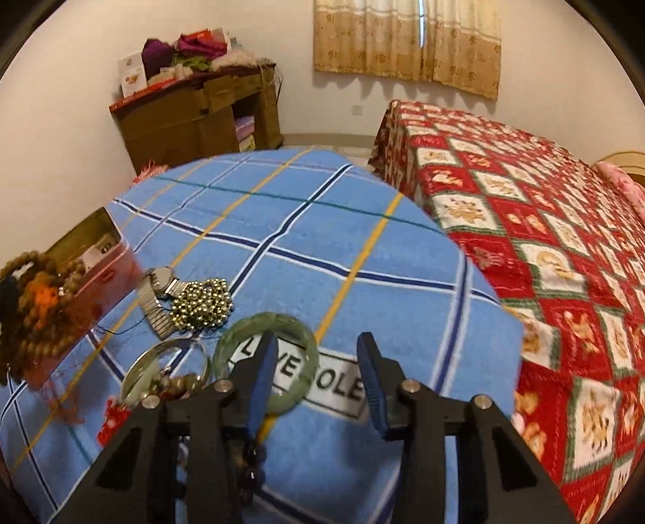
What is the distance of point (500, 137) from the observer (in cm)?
63.6

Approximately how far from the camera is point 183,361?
141 millimetres

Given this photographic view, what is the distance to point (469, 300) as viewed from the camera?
0.440 ft

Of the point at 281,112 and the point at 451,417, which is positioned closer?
the point at 451,417

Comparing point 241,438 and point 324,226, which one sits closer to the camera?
point 241,438

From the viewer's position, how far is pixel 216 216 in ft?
0.823

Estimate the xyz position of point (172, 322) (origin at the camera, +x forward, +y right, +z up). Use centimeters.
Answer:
(15.6, -11.0, -4.4)

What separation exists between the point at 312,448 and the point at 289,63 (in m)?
2.247

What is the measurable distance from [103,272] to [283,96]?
7.051 feet

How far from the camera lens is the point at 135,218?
27.1 centimetres

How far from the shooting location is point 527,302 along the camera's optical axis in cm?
16.6

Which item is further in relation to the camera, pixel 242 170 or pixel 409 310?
pixel 242 170

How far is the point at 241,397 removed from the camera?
2.71 inches

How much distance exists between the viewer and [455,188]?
31.5 centimetres

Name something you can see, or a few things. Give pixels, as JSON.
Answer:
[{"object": "clear ring-shaped bangle", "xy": [164, 356]}, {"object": "pale green jade bangle", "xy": [300, 328]}, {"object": "silver metal-band wristwatch", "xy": [160, 291]}]

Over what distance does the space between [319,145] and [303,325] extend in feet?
7.107

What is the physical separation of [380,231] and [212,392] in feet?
0.594

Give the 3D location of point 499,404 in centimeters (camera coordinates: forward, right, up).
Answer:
(8.9, 9.4, -7.2)
